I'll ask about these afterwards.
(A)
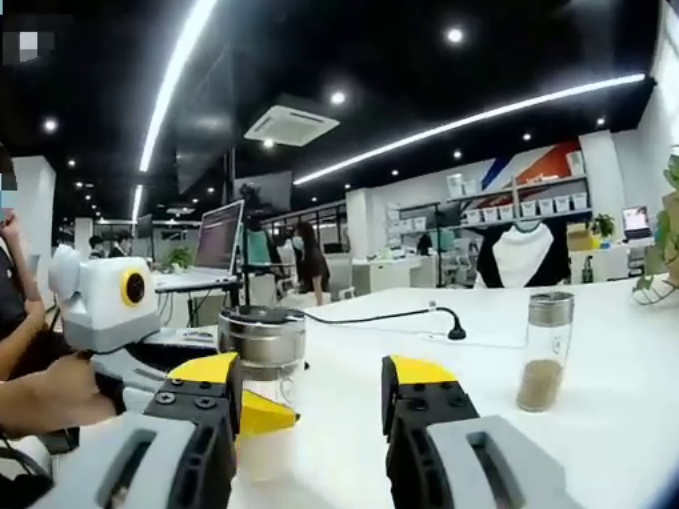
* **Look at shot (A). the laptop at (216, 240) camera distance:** 0.9 m
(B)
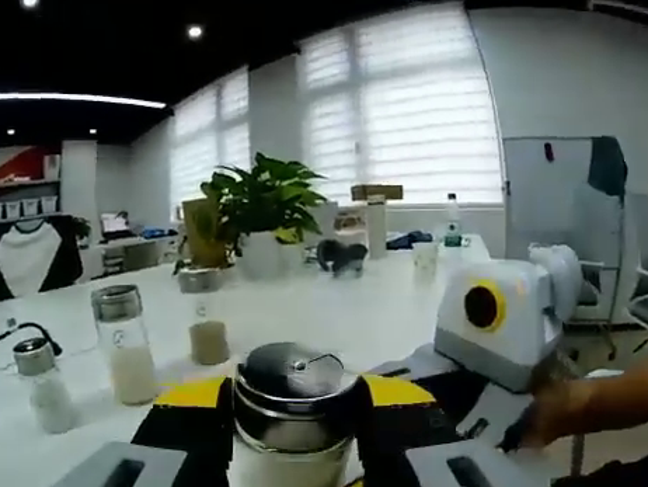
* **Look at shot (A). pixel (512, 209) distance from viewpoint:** 4.1 m
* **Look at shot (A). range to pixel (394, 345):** 0.5 m
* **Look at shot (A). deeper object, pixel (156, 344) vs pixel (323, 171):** pixel (323, 171)
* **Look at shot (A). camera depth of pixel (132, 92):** 2.1 m
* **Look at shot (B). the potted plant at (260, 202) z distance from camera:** 0.8 m
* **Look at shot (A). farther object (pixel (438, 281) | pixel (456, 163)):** pixel (456, 163)
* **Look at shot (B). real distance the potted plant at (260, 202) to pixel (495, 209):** 1.7 m
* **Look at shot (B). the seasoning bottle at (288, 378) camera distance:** 0.1 m
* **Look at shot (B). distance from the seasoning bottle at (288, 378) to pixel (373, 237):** 1.0 m
